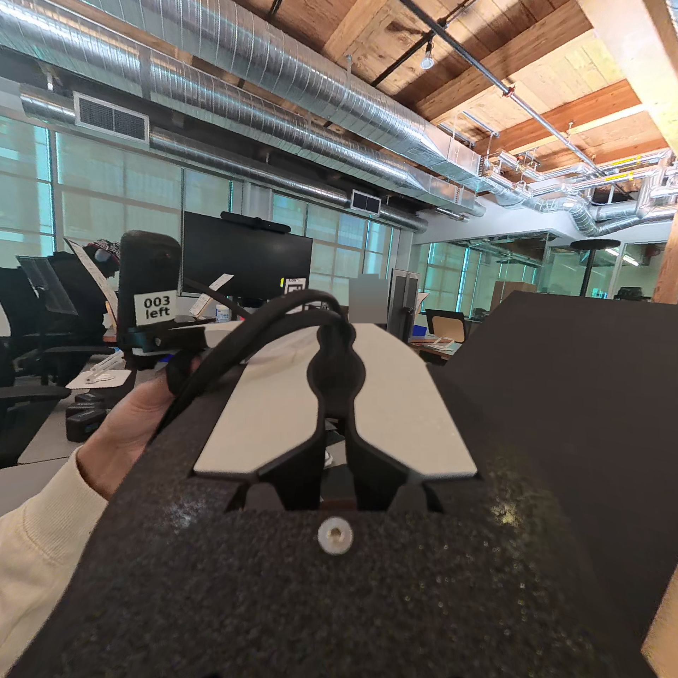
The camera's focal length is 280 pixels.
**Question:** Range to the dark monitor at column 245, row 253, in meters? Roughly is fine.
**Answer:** 3.80m

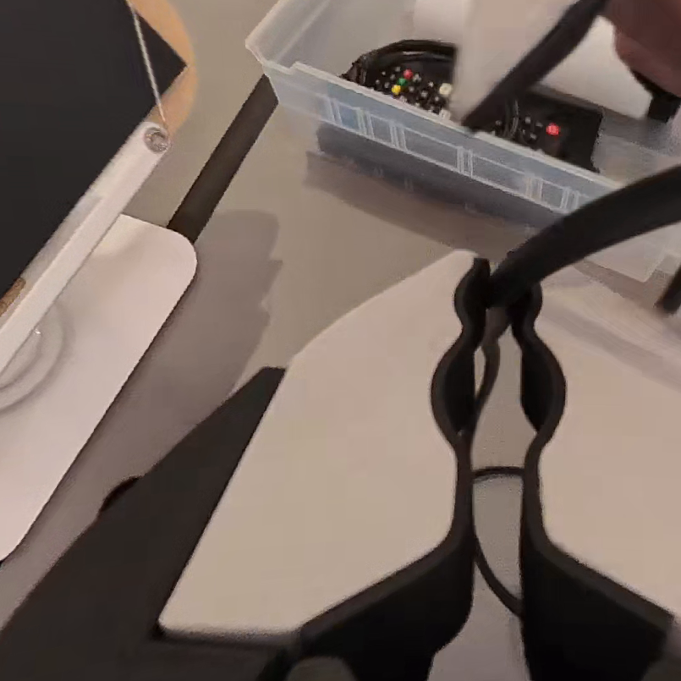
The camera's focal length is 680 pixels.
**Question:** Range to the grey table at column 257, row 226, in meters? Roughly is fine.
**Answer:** 0.49m

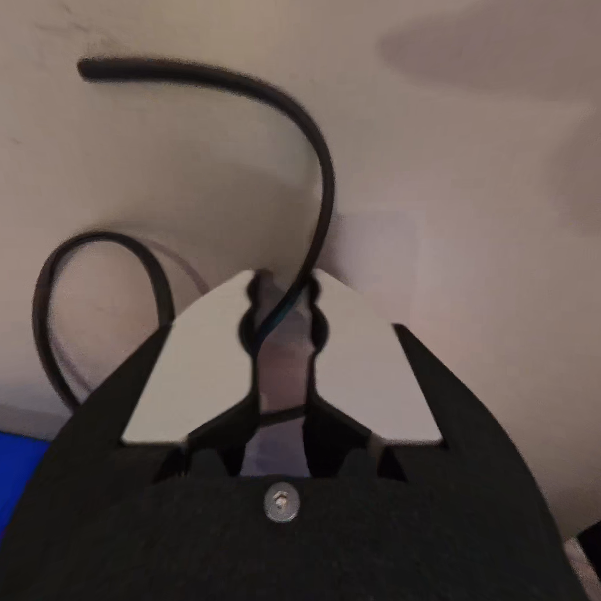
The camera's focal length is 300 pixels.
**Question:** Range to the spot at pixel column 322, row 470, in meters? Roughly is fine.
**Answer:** 0.21m

